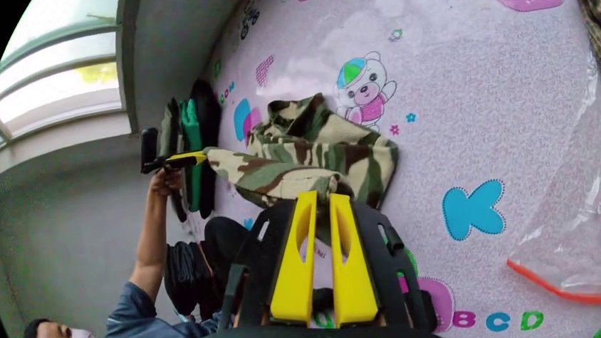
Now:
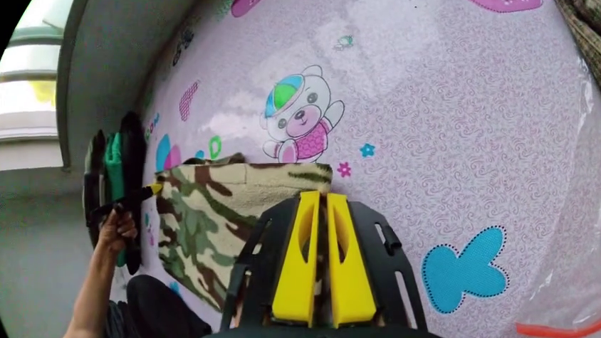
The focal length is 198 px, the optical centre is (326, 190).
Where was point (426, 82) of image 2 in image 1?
[454, 71]
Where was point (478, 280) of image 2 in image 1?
[482, 218]
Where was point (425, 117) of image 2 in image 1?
[452, 96]
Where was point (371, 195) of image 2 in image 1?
[412, 148]
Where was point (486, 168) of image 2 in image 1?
[492, 137]
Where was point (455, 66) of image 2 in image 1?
[477, 59]
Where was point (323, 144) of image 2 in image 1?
[381, 111]
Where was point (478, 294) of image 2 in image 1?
[481, 229]
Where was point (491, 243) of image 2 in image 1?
[493, 192]
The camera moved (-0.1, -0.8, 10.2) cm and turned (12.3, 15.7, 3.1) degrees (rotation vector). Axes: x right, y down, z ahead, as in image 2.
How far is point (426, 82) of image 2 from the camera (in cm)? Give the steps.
Same point in image 1: (454, 71)
Lens distortion: too large to triangulate
Estimated depth: about 15.8 cm
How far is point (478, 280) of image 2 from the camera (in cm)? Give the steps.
Same point in image 1: (482, 218)
Lens distortion: too large to triangulate
Estimated depth: about 14.2 cm
